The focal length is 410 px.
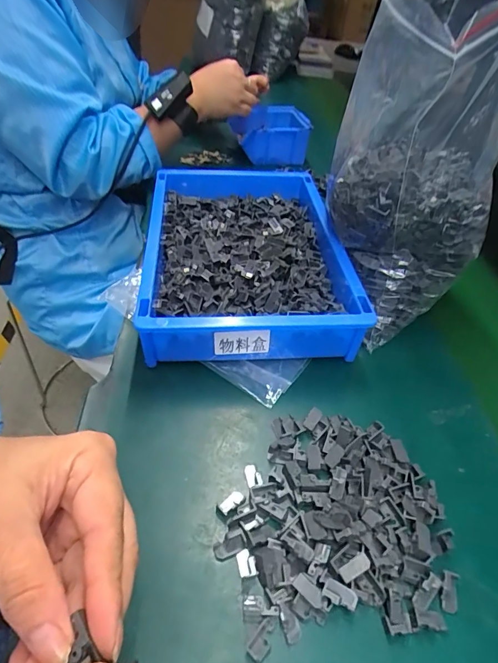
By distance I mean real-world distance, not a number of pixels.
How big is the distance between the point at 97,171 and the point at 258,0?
98.4cm

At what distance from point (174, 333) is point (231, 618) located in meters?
0.208

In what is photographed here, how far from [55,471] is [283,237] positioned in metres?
0.379

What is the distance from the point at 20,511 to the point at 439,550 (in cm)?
26.9

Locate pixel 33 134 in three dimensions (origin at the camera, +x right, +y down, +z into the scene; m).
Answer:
(-0.292, -0.267, 0.544)

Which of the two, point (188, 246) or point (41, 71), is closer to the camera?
point (188, 246)

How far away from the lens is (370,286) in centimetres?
42.0

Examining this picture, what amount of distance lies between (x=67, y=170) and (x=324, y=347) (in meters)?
0.453

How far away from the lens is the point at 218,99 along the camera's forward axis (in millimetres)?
662

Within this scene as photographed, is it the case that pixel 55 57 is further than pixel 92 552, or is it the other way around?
pixel 55 57

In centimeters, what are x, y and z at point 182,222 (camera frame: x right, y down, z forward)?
(-8.3, -13.6, 50.3)

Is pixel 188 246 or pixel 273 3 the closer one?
pixel 188 246

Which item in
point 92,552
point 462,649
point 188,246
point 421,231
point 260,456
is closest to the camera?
point 92,552

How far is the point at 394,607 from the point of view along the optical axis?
10.06 inches

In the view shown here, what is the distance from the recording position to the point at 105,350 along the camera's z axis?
74.1 centimetres

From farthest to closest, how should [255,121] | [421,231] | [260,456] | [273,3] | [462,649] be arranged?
[273,3], [255,121], [421,231], [260,456], [462,649]

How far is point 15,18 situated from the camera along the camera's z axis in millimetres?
498

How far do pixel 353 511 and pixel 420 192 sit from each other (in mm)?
272

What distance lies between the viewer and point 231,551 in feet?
0.912

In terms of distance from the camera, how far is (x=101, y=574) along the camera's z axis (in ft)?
0.503

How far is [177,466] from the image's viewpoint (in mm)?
322

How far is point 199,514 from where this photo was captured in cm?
29.7

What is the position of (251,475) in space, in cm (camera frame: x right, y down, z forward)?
(0.2, 11.1, 31.7)
